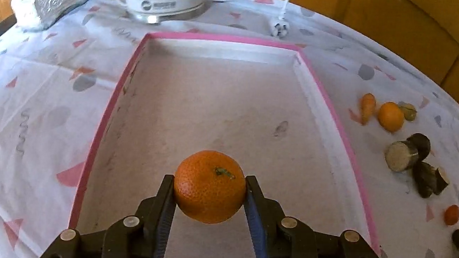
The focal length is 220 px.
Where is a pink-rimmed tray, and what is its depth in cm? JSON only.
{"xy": [326, 97], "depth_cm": 18.1}
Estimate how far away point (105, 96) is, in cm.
20.1
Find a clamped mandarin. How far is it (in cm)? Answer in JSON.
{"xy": [209, 186], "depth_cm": 9.4}
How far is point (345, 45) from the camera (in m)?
0.334
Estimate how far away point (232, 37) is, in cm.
24.2
